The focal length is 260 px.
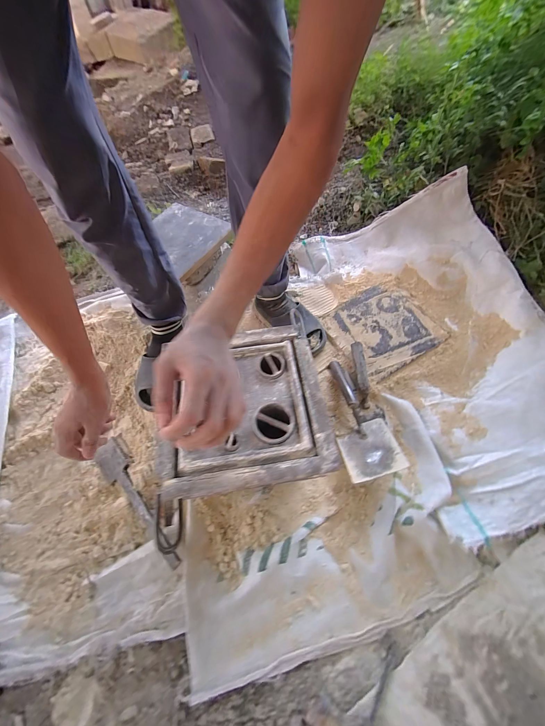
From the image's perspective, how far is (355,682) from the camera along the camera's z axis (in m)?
0.402

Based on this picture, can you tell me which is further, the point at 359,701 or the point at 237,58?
the point at 359,701

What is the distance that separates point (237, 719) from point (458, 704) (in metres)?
0.333

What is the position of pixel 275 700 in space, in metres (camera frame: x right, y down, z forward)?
(0.005, 0.520, 0.394)

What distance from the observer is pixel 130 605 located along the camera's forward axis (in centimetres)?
46.0

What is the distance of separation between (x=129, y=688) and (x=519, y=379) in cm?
93.0

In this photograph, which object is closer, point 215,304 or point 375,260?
point 215,304

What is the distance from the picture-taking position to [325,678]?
40.4 centimetres

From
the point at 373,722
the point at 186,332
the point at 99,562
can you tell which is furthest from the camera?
the point at 99,562

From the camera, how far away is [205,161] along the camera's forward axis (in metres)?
1.068

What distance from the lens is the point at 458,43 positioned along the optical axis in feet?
2.757

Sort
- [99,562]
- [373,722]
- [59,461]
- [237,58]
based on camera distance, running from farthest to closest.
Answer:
1. [59,461]
2. [99,562]
3. [373,722]
4. [237,58]

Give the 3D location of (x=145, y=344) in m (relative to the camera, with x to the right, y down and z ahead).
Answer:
(-0.349, -0.052, 0.703)

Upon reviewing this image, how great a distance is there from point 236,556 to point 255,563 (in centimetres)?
3.9

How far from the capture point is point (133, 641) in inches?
17.16

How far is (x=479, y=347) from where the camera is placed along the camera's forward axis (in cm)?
62.2

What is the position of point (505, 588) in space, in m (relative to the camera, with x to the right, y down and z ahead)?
(0.400, 0.387, 0.439)

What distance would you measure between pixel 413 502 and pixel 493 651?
23.0 centimetres

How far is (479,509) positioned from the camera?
478mm

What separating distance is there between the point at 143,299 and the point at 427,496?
685 mm

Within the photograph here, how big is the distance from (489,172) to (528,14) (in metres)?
0.425

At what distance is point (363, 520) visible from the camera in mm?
495
